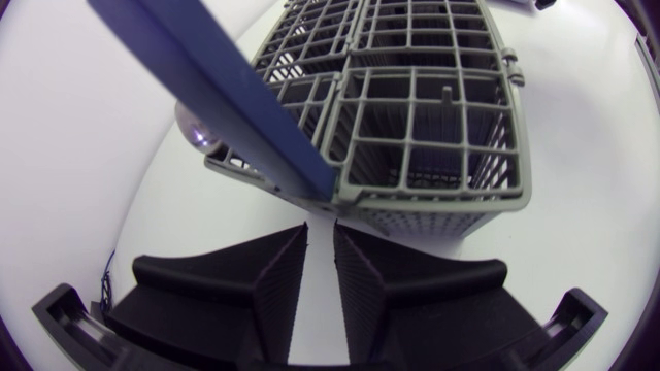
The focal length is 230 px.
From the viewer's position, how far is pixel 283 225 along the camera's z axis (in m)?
0.222

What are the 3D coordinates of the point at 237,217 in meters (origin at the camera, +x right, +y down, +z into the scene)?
(-0.095, 0.057, 0.252)

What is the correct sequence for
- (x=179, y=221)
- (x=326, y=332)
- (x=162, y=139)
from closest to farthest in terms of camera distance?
(x=326, y=332) < (x=179, y=221) < (x=162, y=139)

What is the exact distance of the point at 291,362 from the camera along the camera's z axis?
6.29 inches

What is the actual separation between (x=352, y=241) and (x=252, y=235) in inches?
7.24

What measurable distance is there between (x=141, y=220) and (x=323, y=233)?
0.412 metres

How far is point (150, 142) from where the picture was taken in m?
0.432

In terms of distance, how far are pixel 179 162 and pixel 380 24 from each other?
0.389m

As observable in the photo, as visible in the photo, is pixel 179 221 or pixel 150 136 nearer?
pixel 179 221

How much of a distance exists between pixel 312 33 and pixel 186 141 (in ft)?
1.175

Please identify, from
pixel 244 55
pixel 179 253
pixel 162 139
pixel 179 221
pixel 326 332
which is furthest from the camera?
pixel 162 139

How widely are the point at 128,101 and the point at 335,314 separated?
20.82 inches

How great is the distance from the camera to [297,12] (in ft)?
0.509

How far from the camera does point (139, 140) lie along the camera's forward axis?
1.342 ft

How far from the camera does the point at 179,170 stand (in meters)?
0.355

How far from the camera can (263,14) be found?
48.6 centimetres

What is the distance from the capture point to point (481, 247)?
0.455 ft

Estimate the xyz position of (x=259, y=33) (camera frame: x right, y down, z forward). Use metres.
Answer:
(-0.133, -0.294, 0.437)

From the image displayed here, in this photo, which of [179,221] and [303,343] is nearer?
[303,343]

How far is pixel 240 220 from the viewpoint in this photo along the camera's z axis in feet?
0.816

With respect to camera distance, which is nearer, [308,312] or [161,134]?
[308,312]

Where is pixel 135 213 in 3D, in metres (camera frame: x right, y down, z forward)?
(-0.415, 0.103, 0.398)

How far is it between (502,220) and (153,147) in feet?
2.028
